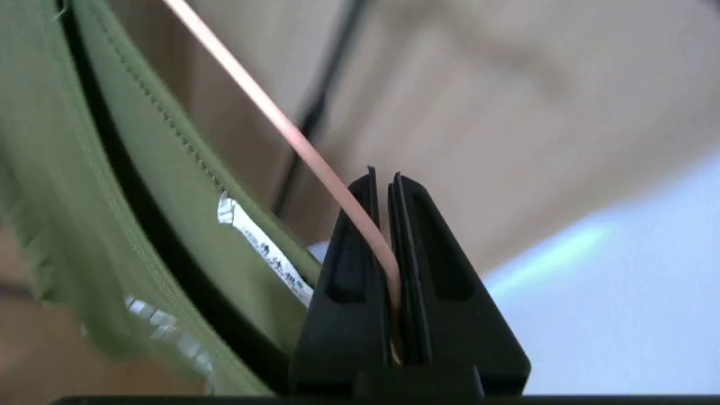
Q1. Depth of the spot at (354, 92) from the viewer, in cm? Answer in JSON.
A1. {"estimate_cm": 73.7}

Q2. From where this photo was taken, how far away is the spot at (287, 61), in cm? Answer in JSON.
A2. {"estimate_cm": 68.5}

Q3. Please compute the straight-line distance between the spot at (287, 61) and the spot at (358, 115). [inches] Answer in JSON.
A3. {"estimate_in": 7.3}

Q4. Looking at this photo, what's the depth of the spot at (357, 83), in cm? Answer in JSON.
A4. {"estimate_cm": 71.8}

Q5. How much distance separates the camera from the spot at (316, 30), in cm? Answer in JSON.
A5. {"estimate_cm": 63.0}

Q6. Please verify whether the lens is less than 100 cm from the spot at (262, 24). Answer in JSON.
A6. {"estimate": true}

